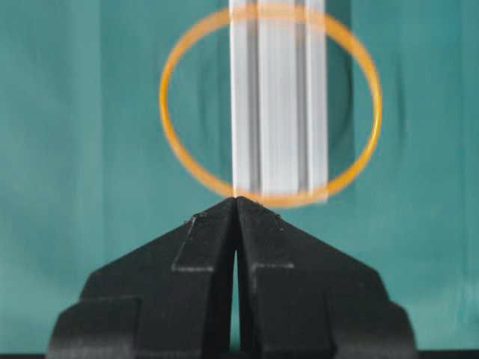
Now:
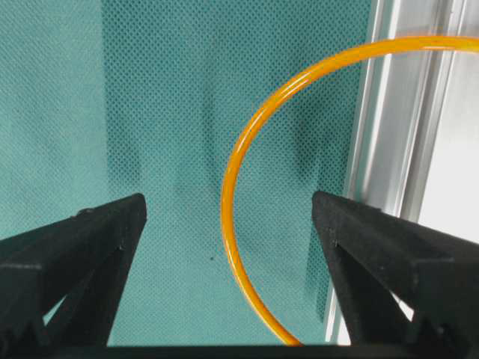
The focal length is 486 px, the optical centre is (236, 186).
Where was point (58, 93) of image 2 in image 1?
[66, 48]
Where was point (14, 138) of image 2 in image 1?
[40, 77]
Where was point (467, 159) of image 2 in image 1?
[280, 44]
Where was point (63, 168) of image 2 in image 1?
[69, 93]
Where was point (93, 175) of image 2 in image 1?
[86, 95]
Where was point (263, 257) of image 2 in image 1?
[190, 140]
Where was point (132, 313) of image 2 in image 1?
[111, 193]
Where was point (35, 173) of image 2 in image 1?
[52, 98]
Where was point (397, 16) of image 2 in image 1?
out of view
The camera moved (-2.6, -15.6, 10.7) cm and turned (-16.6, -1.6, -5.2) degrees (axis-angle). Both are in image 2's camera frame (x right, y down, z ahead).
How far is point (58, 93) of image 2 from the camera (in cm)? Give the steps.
Match in image 1: (66, 48)
Lens distortion: small
Corrected for the turn = (66, 48) rotated by (16.6, 1.6, 5.2) degrees = (80, -138)
Parallax in y = -138 − 93 = -231 px
Pixels from centre = -138 − 186 = -324 px
Depth = (focal length × move down − pixels from centre × move ahead) / parallax = (486 × (-15.6) − (-324) × 10.7) / (-231) = (-7581.6 − (-3466.8)) / (-231) = -4114.8 / (-231) = 17.8 cm
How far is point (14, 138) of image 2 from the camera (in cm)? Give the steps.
Match in image 1: (40, 77)
Lens distortion: small
Corrected for the turn = (40, 77) rotated by (16.6, 1.6, 5.2) degrees = (51, -103)
Parallax in y = -103 − 138 = -241 px
Pixels from centre = -103 − 186 = -289 px
Depth = (focal length × move down − pixels from centre × move ahead) / parallax = (486 × (-15.6) − (-289) × 10.7) / (-241) = (-7581.6 − (-3092.3)) / (-241) = -4489.3 / (-241) = 18.6 cm
